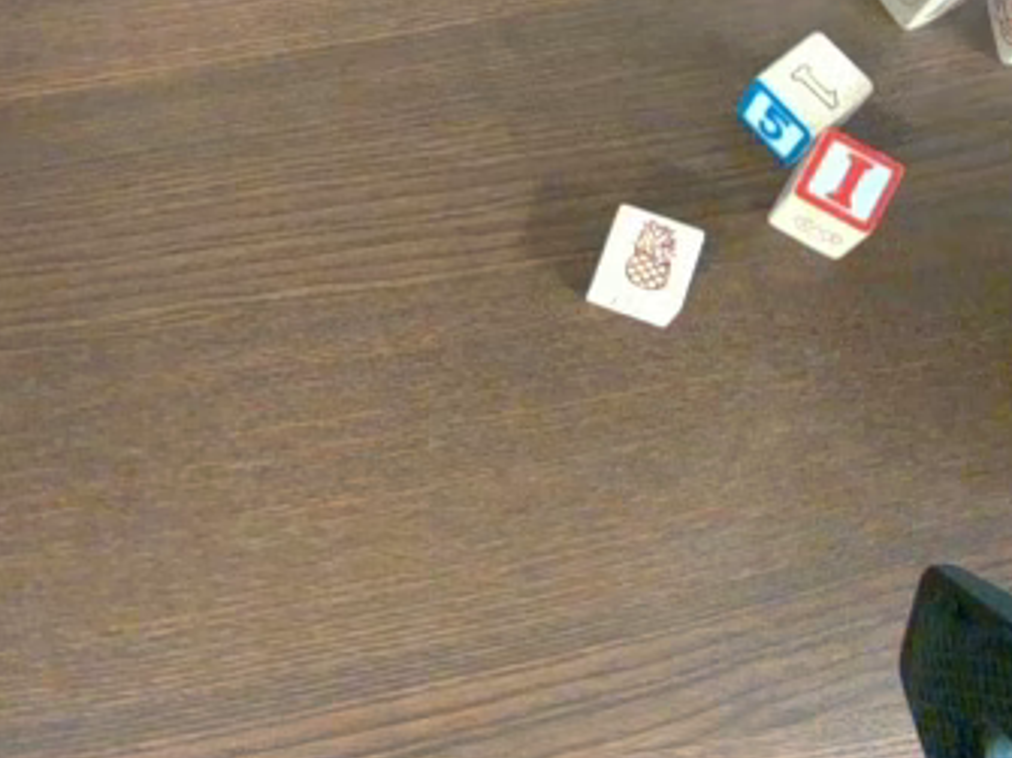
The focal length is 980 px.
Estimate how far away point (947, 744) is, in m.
0.087
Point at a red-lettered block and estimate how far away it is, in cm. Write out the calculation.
Position in the image: (841, 188)
Endpoints: (809, 246), (865, 146)
Size in the image = √((865 − 809)² + (246 − 146)²) = 115 px
True size ≈ 4.0 cm
Distance = focal length × true size / size in the image = 980 × 4.0 / 115 = 34.1 cm
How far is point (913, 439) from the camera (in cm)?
34.4
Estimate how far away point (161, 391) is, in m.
0.361
